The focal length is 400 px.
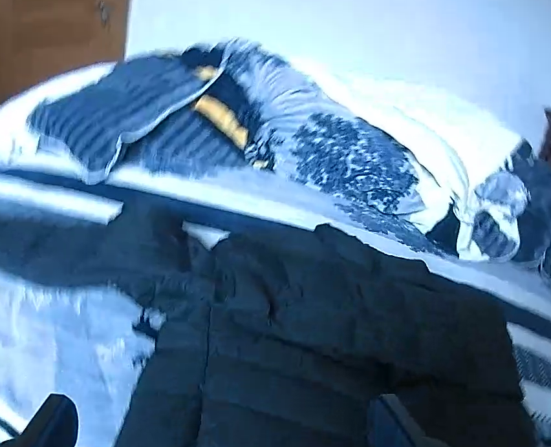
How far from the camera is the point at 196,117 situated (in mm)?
967

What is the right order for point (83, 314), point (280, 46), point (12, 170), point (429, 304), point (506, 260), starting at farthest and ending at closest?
point (280, 46), point (506, 260), point (12, 170), point (429, 304), point (83, 314)

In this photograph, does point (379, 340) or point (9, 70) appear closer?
point (379, 340)

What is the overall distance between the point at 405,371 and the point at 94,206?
0.618 m

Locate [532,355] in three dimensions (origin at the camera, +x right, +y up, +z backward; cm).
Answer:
(49.9, -22.0, -61.0)

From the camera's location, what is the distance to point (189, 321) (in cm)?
45.7

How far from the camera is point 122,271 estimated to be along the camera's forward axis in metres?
0.460

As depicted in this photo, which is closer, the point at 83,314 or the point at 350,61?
the point at 83,314

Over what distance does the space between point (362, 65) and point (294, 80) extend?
1013mm

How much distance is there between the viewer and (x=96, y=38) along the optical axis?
6.096 feet

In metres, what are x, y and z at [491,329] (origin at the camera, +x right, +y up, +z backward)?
(0.349, -0.150, -0.549)

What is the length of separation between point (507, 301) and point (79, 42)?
7.403 feet

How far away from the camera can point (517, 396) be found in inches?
17.87

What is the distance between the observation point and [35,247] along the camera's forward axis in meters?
0.519

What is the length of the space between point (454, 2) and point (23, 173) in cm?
202.8

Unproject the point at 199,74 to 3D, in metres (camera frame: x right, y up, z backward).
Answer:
(-0.192, 0.411, -1.016)

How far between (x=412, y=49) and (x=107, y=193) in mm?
1692

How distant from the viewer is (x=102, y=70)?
102.3 centimetres

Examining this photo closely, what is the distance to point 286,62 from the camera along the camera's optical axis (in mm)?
1080

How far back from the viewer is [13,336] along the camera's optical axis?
39.1 centimetres

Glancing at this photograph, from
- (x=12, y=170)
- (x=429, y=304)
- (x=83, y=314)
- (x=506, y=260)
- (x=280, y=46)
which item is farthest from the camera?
(x=280, y=46)

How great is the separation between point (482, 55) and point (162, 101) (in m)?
1.724

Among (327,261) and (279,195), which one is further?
(279,195)
